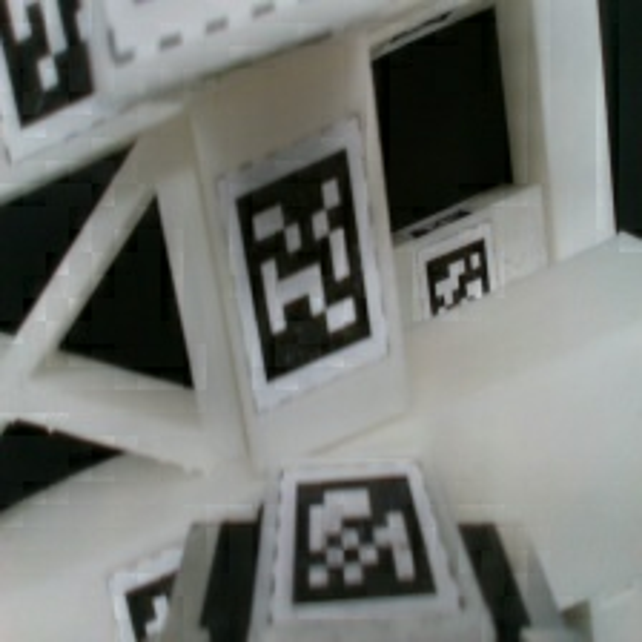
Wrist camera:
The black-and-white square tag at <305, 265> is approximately 0.024 m in width.
